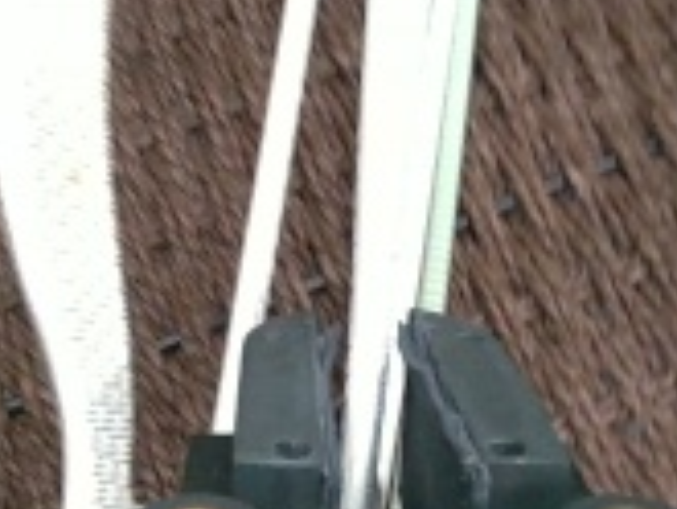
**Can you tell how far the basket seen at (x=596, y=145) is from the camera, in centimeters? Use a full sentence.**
The basket seen at (x=596, y=145) sits 21.6 cm from the camera.

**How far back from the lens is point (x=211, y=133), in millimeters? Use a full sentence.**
The camera is separated from point (x=211, y=133) by 216 mm.

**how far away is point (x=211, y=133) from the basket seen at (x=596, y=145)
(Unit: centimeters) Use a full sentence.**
From the basket seen at (x=596, y=145) to point (x=211, y=133) it is 9.1 cm.

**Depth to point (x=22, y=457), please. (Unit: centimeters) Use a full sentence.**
Point (x=22, y=457) appears at a camera distance of 18.4 cm.

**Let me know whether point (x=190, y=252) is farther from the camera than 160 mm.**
yes

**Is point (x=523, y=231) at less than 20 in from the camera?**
yes

